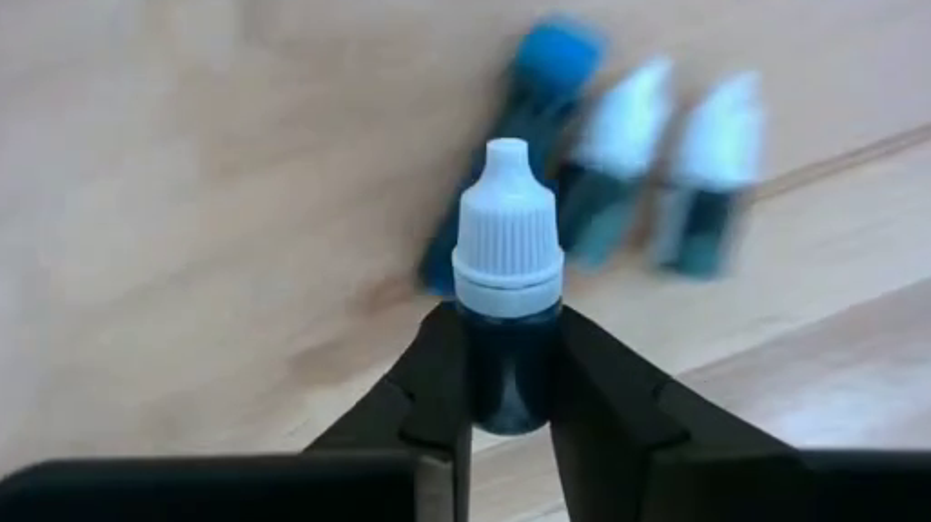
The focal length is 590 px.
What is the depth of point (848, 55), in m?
0.15
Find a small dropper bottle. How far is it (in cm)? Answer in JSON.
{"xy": [509, 254], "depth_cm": 8.5}
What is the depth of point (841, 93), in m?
0.15
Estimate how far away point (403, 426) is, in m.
0.06
